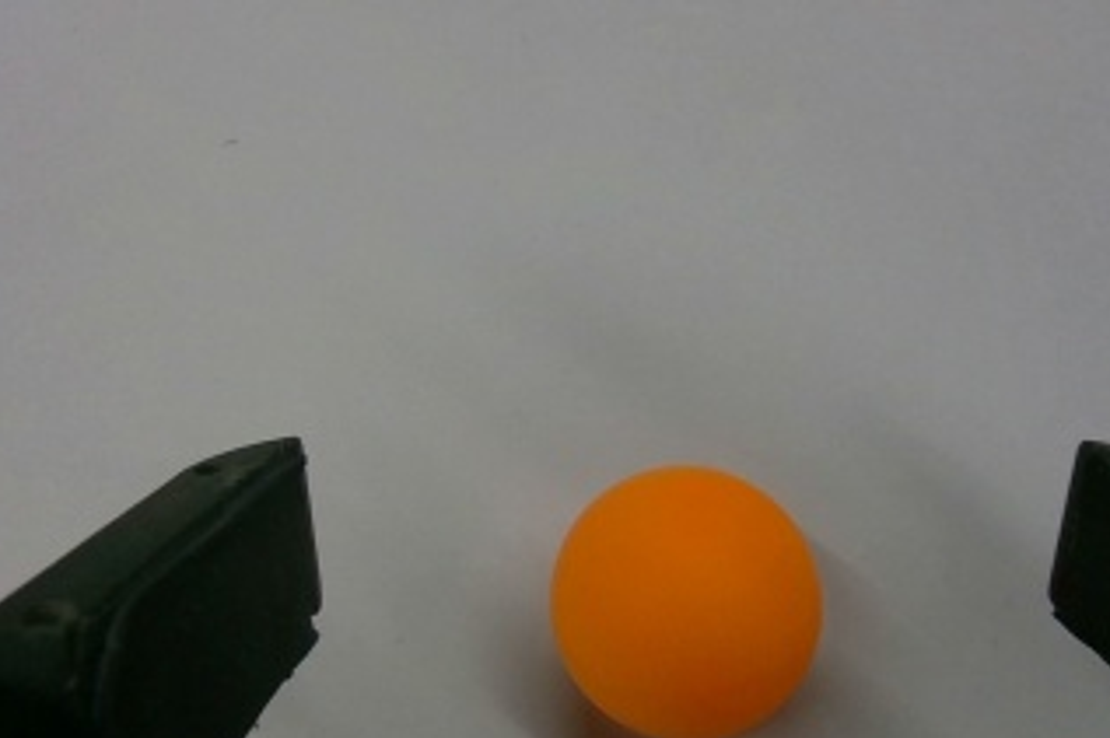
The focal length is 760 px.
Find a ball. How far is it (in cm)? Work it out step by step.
Pixel: (684, 599)
Edges: (551, 605), (821, 605)
Apparent size = 821 − 551 = 270 px
Physical size ≈ 3.9 cm
Depth = focal length × physical size ÷ apparent size = 760 × 3.9 ÷ 270 = 11.0 cm
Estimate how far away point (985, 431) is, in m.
0.151
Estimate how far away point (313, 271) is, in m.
0.165
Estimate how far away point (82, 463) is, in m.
0.143
